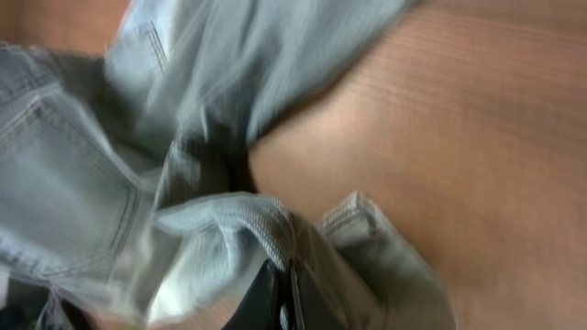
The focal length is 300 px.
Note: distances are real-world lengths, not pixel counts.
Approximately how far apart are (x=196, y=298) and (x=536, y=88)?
1.004 ft

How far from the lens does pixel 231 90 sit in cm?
25.8

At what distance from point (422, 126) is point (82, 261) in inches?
13.08

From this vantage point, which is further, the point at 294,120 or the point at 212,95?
the point at 212,95

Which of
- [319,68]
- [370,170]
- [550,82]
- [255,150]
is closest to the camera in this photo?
[550,82]

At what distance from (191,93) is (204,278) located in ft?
0.563

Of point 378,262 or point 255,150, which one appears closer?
point 378,262

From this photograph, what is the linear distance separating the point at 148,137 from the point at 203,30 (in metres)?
0.117

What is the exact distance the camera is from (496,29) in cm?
16.0

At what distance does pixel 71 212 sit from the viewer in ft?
0.913

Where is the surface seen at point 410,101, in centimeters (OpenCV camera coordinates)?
(7.5, -3.9, 18.5)

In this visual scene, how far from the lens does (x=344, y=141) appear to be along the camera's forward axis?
0.210m

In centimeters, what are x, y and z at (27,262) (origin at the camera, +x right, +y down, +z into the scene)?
(-24.7, 9.3, 27.7)

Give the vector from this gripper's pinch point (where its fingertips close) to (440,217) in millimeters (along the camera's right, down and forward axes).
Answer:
(90, -3, 82)

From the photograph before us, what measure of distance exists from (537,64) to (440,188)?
0.079 metres

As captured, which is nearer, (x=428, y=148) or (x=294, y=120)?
(x=428, y=148)

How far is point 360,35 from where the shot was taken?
20.3cm

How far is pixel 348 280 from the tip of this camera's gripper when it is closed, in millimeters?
114

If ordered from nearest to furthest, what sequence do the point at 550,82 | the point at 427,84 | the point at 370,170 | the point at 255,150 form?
1. the point at 550,82
2. the point at 427,84
3. the point at 370,170
4. the point at 255,150

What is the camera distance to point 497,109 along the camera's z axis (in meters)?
0.160

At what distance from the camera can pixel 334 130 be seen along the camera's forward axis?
0.704 feet

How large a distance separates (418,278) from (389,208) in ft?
0.151

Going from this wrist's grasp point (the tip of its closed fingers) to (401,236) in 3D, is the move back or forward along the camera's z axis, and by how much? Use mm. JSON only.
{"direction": "forward", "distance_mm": 94}

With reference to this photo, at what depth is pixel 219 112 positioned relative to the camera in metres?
0.264

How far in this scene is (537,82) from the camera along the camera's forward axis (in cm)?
15.1

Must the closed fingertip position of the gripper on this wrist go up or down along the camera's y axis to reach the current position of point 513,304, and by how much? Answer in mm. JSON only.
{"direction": "down", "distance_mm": 40}

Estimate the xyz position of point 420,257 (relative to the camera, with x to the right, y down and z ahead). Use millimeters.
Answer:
(80, 58, 183)
